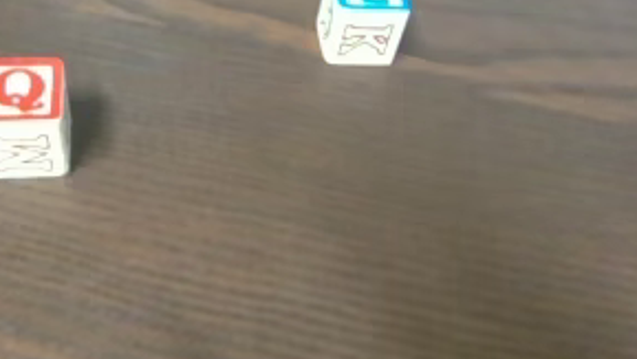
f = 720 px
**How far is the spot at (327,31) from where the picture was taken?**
30.0 cm.

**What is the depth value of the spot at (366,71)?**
31.2 cm.

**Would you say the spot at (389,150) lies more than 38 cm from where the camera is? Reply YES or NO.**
NO.

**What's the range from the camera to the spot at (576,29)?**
35.4 cm.

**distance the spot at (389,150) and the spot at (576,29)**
12.9 cm.

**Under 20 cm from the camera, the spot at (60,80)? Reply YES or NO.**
NO.

